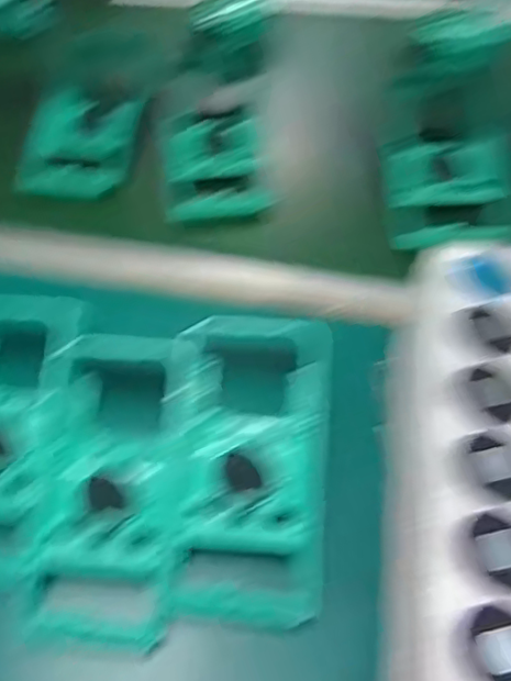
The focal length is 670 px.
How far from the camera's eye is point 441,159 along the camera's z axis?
1.981ft

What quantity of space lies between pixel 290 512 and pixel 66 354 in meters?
0.167

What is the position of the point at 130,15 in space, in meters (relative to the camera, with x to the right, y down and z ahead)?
(-0.140, -0.353, 0.729)

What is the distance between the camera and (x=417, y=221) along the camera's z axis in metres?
0.563

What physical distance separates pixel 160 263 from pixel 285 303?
0.343 ft

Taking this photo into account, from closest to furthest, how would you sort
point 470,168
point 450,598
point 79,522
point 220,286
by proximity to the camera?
1. point 450,598
2. point 79,522
3. point 220,286
4. point 470,168

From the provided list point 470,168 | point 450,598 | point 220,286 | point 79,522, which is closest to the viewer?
point 450,598

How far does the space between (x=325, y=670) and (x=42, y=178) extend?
45.5 cm

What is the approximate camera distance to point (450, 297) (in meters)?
0.386

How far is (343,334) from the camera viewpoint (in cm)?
51.6

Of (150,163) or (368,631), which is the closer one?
(368,631)

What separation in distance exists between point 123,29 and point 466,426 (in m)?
0.578

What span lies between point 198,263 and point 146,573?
0.256 metres

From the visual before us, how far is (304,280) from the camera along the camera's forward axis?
535 millimetres

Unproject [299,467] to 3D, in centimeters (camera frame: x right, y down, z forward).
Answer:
(2.4, 7.7, 41.0)

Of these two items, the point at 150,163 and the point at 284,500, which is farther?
the point at 150,163

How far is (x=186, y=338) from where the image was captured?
42.2 centimetres

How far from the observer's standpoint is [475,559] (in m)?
0.291

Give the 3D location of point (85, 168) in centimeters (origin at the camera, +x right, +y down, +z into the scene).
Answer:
(-15.6, -15.5, 59.6)

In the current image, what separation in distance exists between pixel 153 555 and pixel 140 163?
1.241 ft

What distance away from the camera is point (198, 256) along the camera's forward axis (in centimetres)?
54.1

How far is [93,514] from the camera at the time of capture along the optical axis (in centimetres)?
38.8

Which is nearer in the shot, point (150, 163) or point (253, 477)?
point (253, 477)
